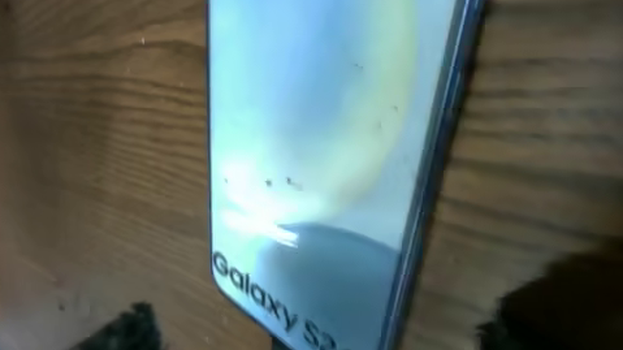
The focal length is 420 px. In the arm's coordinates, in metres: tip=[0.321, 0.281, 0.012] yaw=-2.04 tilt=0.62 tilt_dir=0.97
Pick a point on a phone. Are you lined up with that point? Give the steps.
Phone: at (344, 17)
Where the gripper would land if lowered vertically: (375, 290)
Offset right in the image: about -0.011 m
Offset up in the image: about 0.065 m
Image right, in the arm's axes = (cos(yaw), sin(yaw)) = (cos(-2.04), sin(-2.04)) = (-0.452, -0.892)
Image up, in the arm's axes = (-sin(yaw), cos(yaw)) = (0.892, -0.452)
Move = offset right * image right + offset up * image up = -0.011 * (-0.452, -0.892) + 0.065 * (0.892, -0.452) = (0.063, -0.020) m
Goal = tip + move = (0.321, 0.281) + (0.063, -0.020) = (0.384, 0.261) m
Distance to move = sqrt(0.063^2 + (-0.020)^2) = 0.066 m
Lined up (within 0.02 m)? 0.066 >= 0.02, so no
